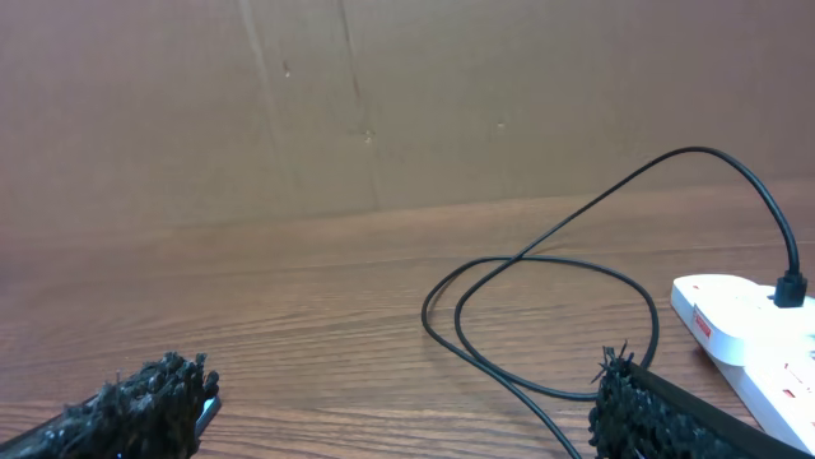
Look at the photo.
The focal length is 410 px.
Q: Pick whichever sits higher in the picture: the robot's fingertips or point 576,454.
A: The robot's fingertips.
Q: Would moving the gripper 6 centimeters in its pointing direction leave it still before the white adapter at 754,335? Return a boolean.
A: True
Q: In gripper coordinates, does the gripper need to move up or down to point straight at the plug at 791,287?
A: Down.
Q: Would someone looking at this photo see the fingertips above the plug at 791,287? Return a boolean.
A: False.
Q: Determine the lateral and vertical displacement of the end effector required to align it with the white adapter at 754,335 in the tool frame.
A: 21.7 centimeters right, 9.6 centimeters down.
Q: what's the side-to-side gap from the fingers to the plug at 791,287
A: 24.2 centimeters right.
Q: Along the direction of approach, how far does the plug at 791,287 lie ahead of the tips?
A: 14.8 centimeters.
